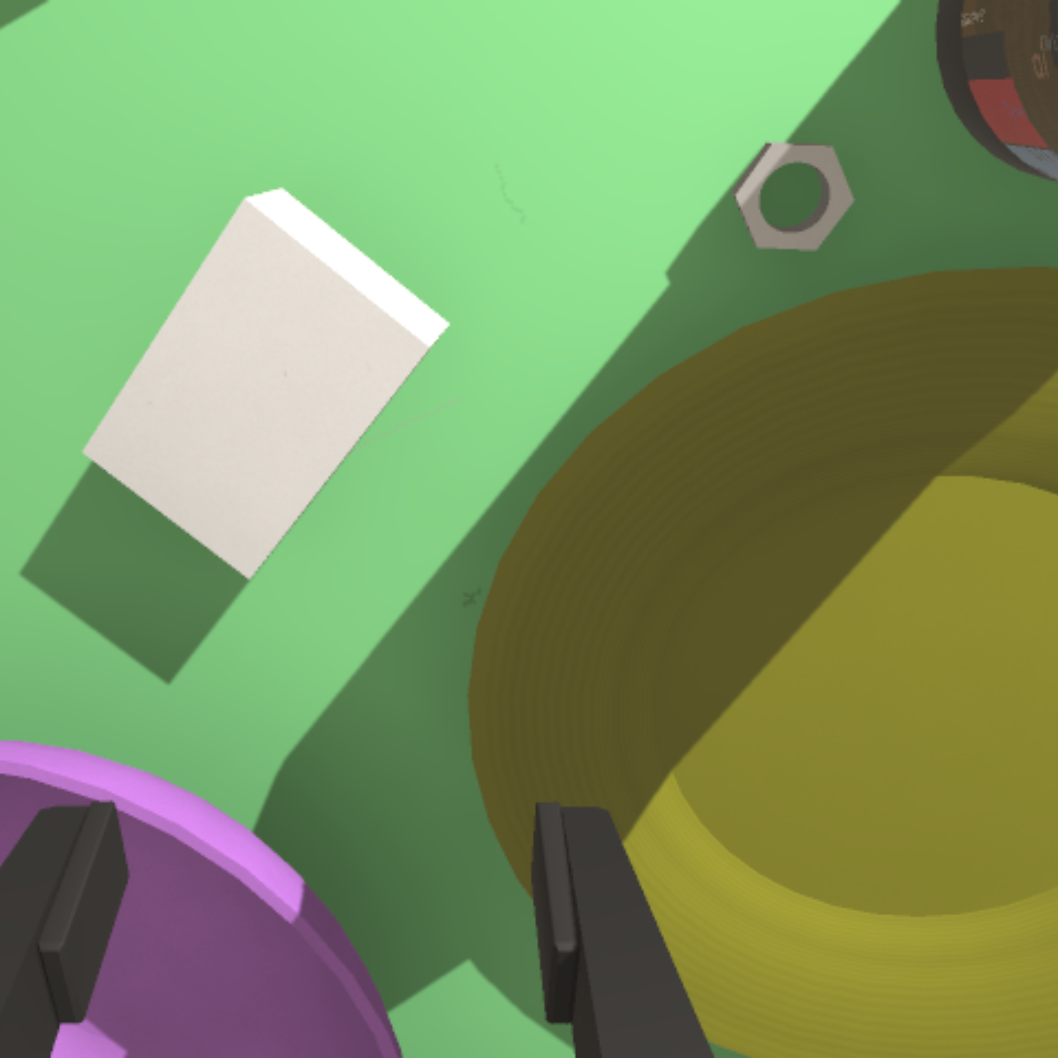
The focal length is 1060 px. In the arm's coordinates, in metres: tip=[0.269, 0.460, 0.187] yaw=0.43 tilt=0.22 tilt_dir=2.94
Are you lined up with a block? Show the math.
Block: at (263, 380)
Where the gripper would land: (480, 473)
Error right in the image: about -0.036 m
Error up in the image: about 0.022 m
Image right, in the arm's axes = (cos(yaw), sin(yaw)) = (cos(0.43), sin(0.43)) = (0.909, 0.417)
Image up, in the arm's axes = (-sin(yaw), cos(yaw)) = (-0.417, 0.909)
Move = error right * image right + error up * image up = -0.036 * (0.909, 0.417) + 0.022 * (-0.417, 0.909) = (-0.042, 0.005) m
Goal = tip + move = (0.269, 0.460) + (-0.042, 0.005) = (0.227, 0.465) m
Length of the move = sqrt((-0.042)^2 + 0.005^2) = 0.042 m
Lined up (within 0.02 m)? 0.042 >= 0.02, so no
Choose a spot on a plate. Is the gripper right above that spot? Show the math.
Plate: at (959, 666)
Where the gripper would land: (480, 473)
Error right in the image: about 0.093 m
Error up in the image: about -0.030 m
Image right, in the arm's axes = (cos(yaw), sin(yaw)) = (cos(0.43), sin(0.43)) = (0.909, 0.417)
Image up, in the arm's axes = (-sin(yaw), cos(yaw)) = (-0.417, 0.909)
Move = error right * image right + error up * image up = 0.093 * (0.909, 0.417) + (-0.030) * (-0.417, 0.909) = (0.097, 0.012) m
Goal = tip + move = (0.269, 0.460) + (0.097, 0.012) = (0.366, 0.472) m
Length of the move = sqrt(0.097^2 + 0.012^2) = 0.098 m
Lined up (within 0.02 m)? 0.098 >= 0.02, so no
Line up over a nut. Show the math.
Nut: at (825, 210)
Where the gripper would land: (480, 473)
Error right in the image: about 0.056 m
Error up in the image: about 0.052 m
Image right, in the arm's axes = (cos(yaw), sin(yaw)) = (cos(0.43), sin(0.43)) = (0.909, 0.417)
Image up, in the arm's axes = (-sin(yaw), cos(yaw)) = (-0.417, 0.909)
Move = error right * image right + error up * image up = 0.056 * (0.909, 0.417) + 0.052 * (-0.417, 0.909) = (0.029, 0.071) m
Goal = tip + move = (0.269, 0.460) + (0.029, 0.071) = (0.298, 0.531) m
Length of the move = sqrt(0.029^2 + 0.071^2) = 0.077 m
Lined up before moving (within 0.02 m)? 0.077 >= 0.02, so no
